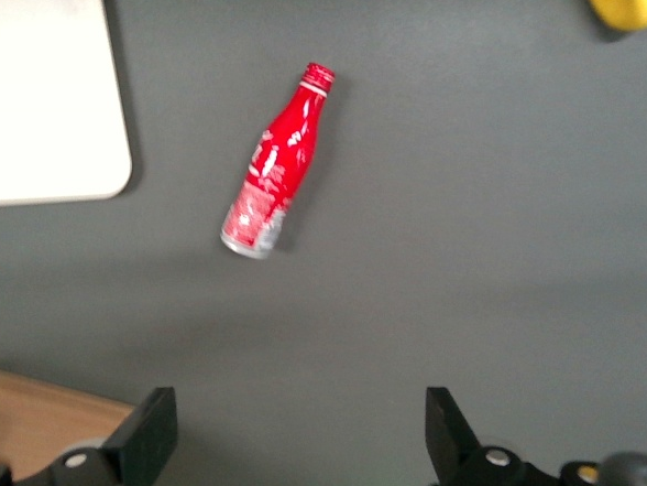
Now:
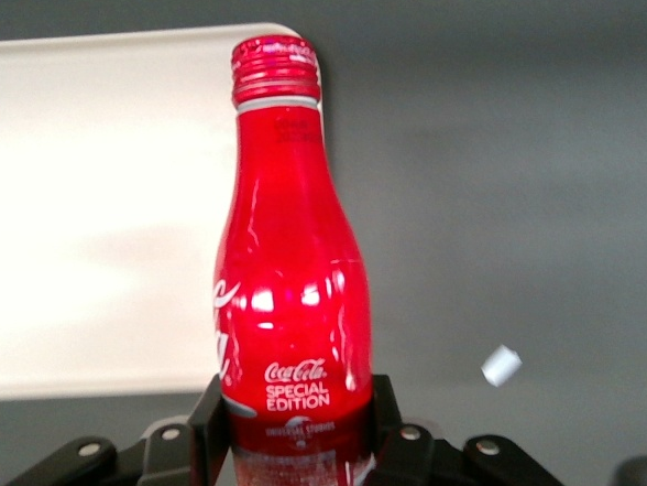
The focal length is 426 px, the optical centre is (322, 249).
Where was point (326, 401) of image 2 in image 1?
moved
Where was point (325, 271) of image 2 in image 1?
moved
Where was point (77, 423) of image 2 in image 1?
out of view
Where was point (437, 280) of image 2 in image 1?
[209, 119]
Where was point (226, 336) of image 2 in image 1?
moved
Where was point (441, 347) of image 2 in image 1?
[220, 177]
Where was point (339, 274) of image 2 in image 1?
moved
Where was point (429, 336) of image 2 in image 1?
[209, 168]
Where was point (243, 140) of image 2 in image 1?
moved
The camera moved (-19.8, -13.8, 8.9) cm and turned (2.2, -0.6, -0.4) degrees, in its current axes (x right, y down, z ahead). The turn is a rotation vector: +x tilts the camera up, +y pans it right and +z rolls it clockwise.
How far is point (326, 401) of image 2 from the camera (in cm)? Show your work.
Match in image 1: it moved, so can't triangulate
Depth ≈ 11.4 cm
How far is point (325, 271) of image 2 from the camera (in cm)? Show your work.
Match in image 1: it moved, so can't triangulate
Depth ≈ 11.4 cm
